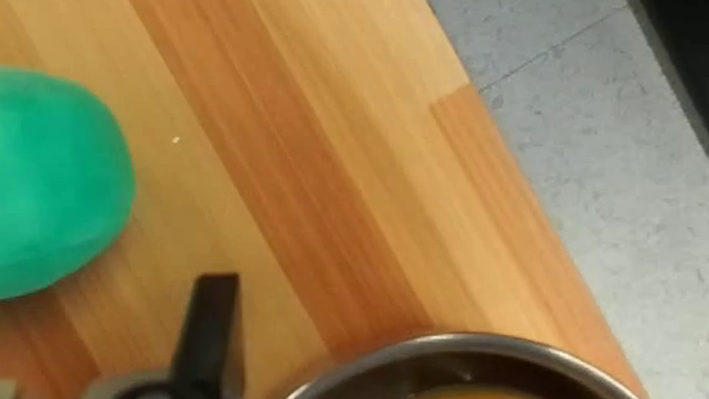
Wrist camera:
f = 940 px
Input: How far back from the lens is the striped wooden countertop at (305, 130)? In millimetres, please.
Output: 280 mm.
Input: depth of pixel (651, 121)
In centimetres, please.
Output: 89.9 cm.
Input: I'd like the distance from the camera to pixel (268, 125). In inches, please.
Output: 11.0 in.
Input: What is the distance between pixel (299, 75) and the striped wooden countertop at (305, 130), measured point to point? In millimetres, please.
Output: 17 mm.
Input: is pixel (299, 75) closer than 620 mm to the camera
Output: Yes.
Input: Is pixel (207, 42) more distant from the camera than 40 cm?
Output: No.
